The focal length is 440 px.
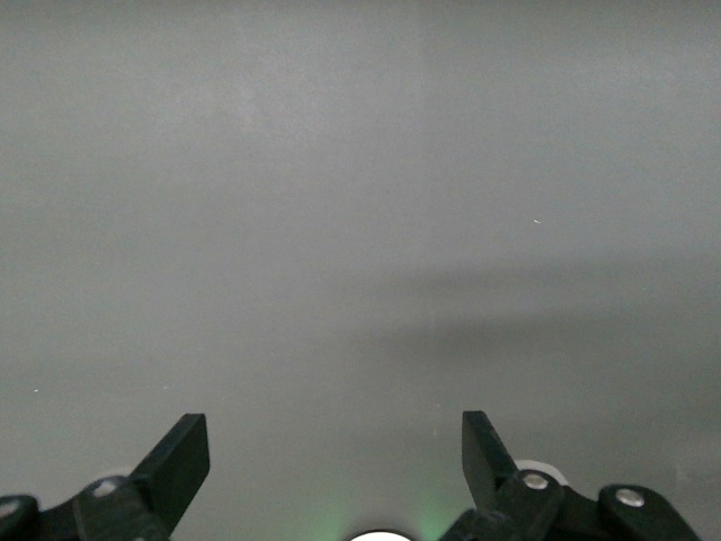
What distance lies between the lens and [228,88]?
0.514m

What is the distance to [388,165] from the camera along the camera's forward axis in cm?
53.2

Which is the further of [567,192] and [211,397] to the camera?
[211,397]

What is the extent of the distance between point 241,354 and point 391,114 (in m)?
0.367

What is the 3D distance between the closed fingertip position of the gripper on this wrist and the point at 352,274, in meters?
0.406

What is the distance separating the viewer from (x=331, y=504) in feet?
2.130

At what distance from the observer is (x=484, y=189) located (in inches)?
21.16

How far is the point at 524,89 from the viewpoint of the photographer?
1.672 ft

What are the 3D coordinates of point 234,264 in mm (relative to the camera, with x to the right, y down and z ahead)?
(-167, -14, 565)

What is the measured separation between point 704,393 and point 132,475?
728 mm

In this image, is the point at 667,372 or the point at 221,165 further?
the point at 667,372

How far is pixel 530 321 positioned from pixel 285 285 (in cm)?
32.6

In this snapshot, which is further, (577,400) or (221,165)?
(577,400)

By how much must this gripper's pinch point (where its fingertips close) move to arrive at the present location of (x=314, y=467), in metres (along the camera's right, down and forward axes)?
(-0.061, 0.218, 0.471)

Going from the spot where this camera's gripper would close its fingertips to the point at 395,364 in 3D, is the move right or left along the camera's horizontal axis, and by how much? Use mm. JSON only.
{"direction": "right", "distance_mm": 54}

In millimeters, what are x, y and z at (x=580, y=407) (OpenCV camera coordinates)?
(303, 184, 606)

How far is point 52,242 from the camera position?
56.1 cm

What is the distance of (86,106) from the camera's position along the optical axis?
0.521m

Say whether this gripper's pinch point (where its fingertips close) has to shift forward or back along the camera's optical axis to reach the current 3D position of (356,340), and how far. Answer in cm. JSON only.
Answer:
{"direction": "forward", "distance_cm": 42.3}

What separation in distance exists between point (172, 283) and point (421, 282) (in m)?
0.326

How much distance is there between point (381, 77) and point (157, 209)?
0.321 meters

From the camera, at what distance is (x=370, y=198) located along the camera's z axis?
1.779ft

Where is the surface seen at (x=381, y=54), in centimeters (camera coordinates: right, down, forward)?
(2.0, -25.5, 50.3)

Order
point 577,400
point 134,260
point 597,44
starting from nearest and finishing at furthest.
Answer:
1. point 597,44
2. point 134,260
3. point 577,400

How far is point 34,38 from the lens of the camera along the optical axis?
1.655 ft

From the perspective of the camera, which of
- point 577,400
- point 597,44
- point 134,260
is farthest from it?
point 577,400

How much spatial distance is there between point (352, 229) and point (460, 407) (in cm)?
29.0
